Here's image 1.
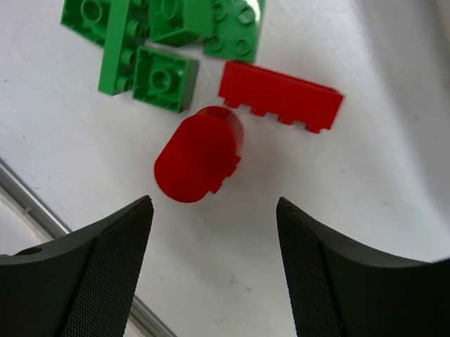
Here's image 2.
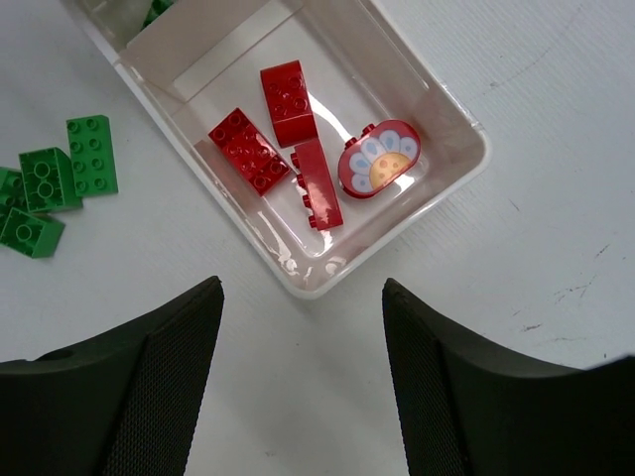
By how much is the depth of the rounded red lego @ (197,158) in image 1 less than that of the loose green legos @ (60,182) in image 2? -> 14.4 cm
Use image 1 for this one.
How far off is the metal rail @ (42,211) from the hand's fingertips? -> 19.5 cm
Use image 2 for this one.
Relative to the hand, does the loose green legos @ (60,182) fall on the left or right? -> left
